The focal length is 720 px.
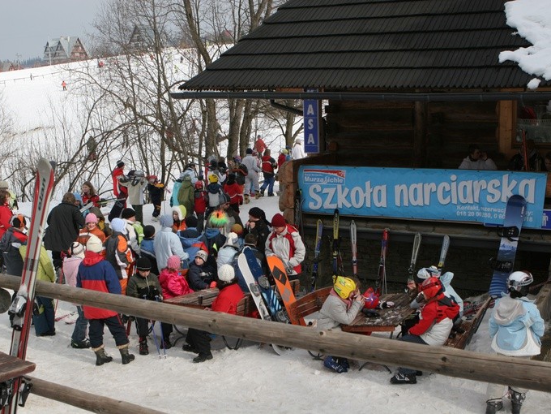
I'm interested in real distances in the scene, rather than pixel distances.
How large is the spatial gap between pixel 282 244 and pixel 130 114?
2317cm

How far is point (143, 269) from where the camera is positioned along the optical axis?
359 inches

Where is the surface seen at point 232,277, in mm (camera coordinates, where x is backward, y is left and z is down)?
(-9119, 550, 889)

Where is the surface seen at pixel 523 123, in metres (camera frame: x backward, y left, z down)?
(-12.16, -4.18, -1.40)

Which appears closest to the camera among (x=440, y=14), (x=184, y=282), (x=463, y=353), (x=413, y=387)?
(x=463, y=353)

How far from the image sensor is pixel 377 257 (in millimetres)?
13072

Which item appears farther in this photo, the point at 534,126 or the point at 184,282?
the point at 534,126

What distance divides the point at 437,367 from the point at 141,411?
2115 mm

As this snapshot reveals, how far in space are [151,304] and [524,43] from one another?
25.1ft

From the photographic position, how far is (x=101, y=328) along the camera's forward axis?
8.96m

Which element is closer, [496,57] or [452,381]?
[452,381]

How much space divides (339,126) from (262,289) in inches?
204

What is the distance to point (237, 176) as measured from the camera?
1815cm

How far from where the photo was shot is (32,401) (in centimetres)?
787

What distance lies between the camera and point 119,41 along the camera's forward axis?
2942 cm

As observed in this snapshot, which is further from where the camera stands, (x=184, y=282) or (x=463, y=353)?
(x=184, y=282)

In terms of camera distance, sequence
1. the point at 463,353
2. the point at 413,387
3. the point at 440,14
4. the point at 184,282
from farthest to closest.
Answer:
the point at 440,14 > the point at 184,282 > the point at 413,387 > the point at 463,353

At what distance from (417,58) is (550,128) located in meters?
2.66

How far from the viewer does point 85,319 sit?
387 inches

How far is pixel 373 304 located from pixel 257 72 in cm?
476

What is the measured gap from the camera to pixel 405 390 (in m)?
8.00

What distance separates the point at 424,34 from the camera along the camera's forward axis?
11.7 metres

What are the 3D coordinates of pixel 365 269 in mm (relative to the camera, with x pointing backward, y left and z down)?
(-13202, -1639, 1135)
